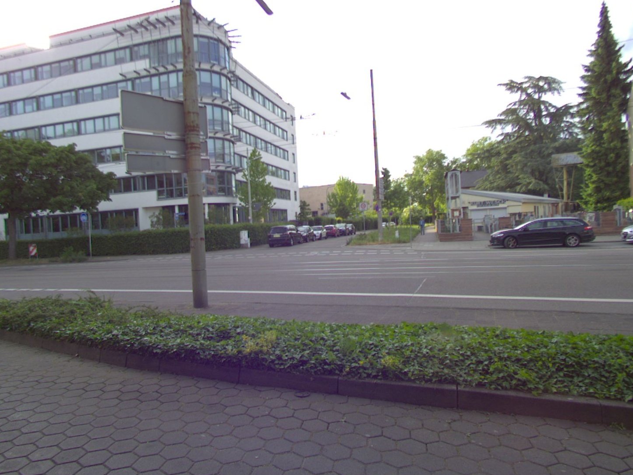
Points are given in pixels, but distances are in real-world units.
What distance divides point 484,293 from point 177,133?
7.69 m

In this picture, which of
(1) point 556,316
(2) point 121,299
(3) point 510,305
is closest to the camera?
(1) point 556,316

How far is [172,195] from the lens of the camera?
44.0 m

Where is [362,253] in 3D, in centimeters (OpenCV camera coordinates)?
(254, 87, 2496)

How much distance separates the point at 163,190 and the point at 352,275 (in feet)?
103

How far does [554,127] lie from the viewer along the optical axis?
73.5m

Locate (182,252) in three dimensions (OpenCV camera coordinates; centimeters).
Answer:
(-997, 108, 3165)

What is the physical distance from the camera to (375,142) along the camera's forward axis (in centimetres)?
3072

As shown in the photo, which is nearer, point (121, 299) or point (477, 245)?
point (121, 299)

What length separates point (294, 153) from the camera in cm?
7387

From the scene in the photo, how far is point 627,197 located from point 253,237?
1283 inches

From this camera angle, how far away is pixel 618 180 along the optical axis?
40.4 metres

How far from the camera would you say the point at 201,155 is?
9.36 metres

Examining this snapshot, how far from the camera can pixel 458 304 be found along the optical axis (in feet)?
30.2

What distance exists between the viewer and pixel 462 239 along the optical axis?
28.9 meters

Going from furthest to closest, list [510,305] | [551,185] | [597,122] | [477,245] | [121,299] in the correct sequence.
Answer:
[551,185] > [597,122] > [477,245] > [121,299] > [510,305]

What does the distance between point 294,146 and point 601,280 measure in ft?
215

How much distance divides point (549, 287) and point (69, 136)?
4667 cm

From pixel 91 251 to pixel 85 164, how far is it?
667 centimetres

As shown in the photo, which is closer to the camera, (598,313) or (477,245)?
(598,313)

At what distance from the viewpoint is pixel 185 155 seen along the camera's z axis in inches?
358

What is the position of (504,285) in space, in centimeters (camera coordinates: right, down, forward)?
(462, 113, 1115)

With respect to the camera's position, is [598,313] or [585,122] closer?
[598,313]
